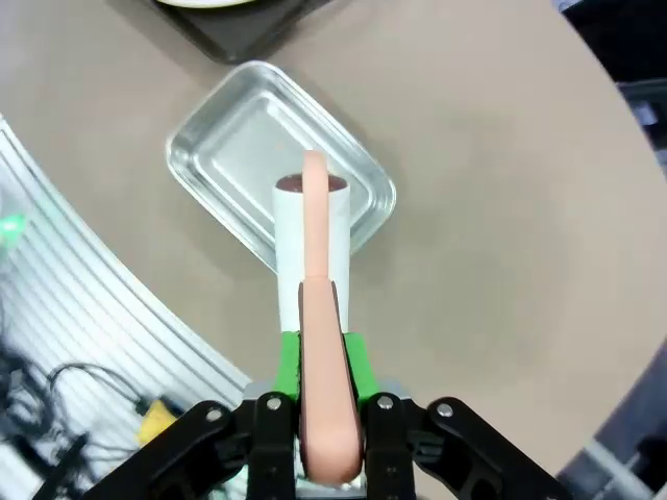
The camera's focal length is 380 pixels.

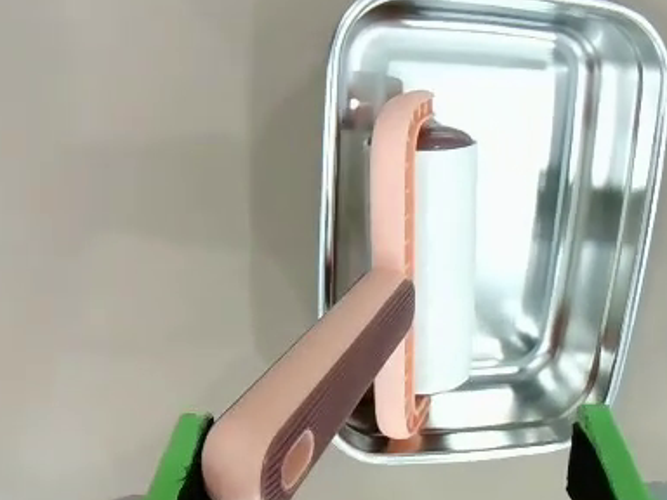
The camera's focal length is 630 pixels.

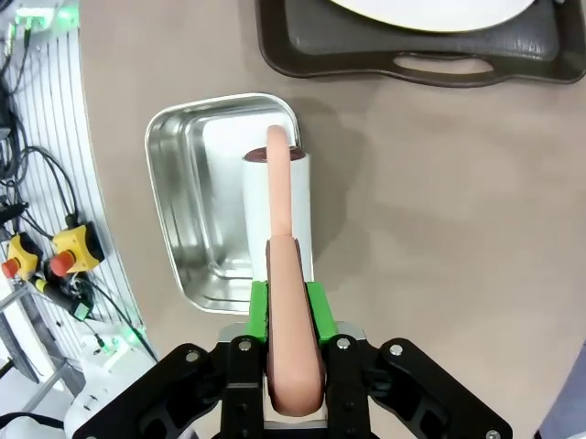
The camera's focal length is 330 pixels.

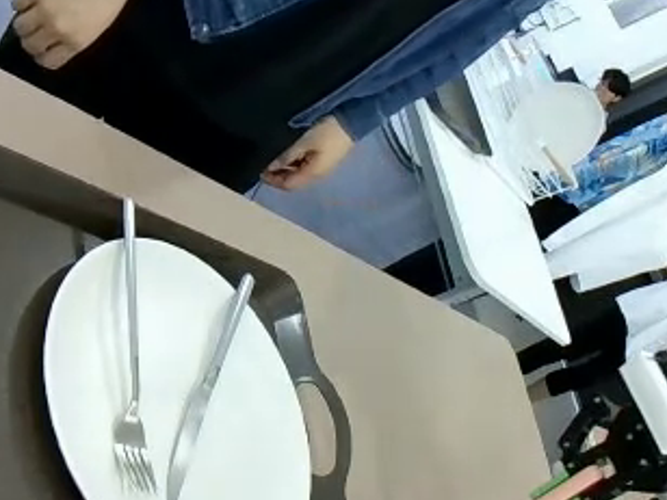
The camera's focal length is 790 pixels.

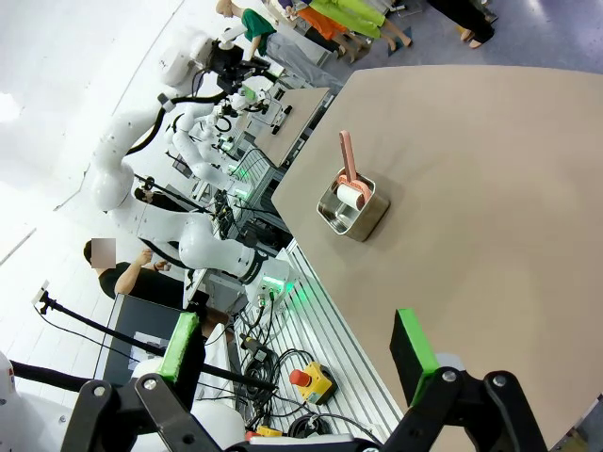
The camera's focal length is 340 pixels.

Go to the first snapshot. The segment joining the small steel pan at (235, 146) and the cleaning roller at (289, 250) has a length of eight inches.
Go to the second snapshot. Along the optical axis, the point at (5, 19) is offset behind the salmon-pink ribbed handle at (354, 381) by two inches.
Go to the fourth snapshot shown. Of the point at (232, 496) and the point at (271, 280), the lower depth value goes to the point at (232, 496).
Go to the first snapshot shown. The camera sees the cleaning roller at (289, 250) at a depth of eight inches.
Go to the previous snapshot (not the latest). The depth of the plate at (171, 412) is twenty-one inches.
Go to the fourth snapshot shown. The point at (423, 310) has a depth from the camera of forty inches.
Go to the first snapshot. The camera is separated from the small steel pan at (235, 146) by fourteen inches.
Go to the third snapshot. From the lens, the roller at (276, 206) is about seven inches away.
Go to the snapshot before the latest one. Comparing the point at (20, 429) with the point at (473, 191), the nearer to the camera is the point at (20, 429).
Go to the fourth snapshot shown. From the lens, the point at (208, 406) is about twenty-two inches away.
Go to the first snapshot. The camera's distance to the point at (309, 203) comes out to seven inches.
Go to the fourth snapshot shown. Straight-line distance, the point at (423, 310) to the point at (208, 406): twenty inches.
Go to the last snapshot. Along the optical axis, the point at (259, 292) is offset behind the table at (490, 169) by twenty-six inches.
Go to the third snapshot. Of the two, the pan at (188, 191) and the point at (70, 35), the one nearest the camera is the pan at (188, 191).
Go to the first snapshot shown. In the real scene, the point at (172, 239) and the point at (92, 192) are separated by four inches, point to point.
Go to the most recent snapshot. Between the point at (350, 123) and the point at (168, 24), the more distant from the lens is the point at (168, 24).
